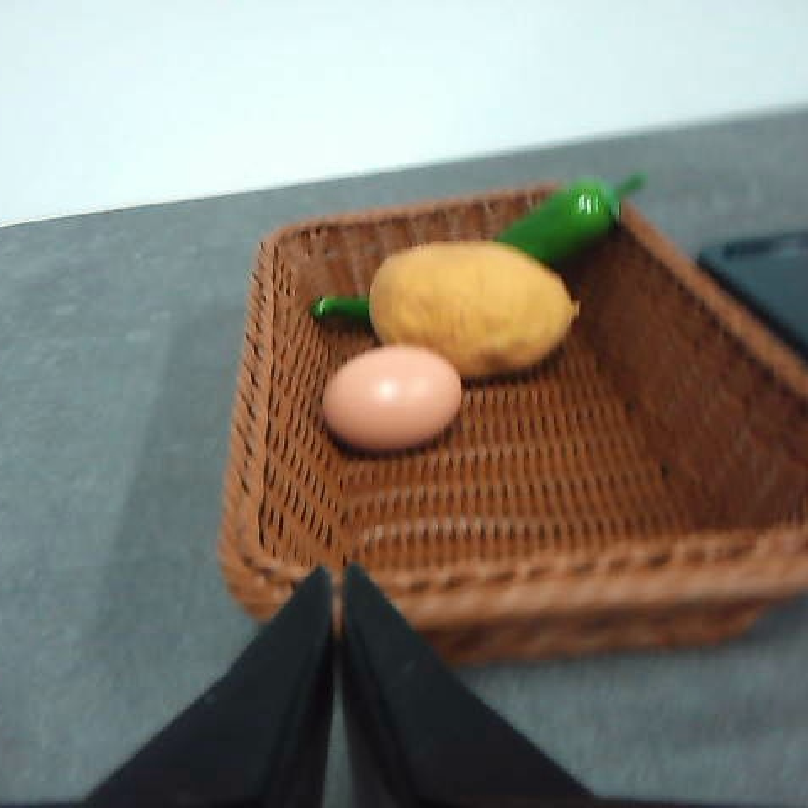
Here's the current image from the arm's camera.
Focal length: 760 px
The pale pink egg width? [cm] A rough figure will do. Tell me briefly. -> 6 centimeters
Looking at this photo, what's the depth of the wicker basket? [cm] A rough figure will do. Tell me briefly. -> 27 centimeters.
Say which is more distant from the camera: the pale pink egg or the small green pepper. Tell me briefly. -> The farther one is the small green pepper.
Quick one: depth of the orange round fruit? [cm] A rough figure will do. Tell me briefly. -> 33 centimeters.
